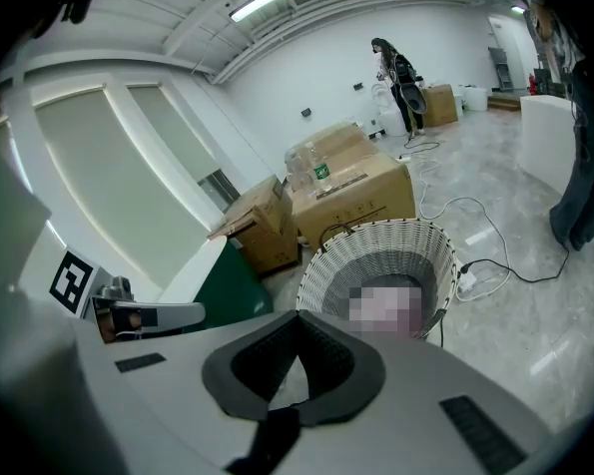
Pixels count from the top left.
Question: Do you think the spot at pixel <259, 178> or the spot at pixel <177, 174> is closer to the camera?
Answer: the spot at pixel <177, 174>

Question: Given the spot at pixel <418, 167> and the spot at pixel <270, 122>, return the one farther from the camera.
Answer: the spot at pixel <270, 122>

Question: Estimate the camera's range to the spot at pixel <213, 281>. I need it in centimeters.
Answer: 53.2cm

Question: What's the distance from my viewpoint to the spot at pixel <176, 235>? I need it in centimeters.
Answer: 110.3cm

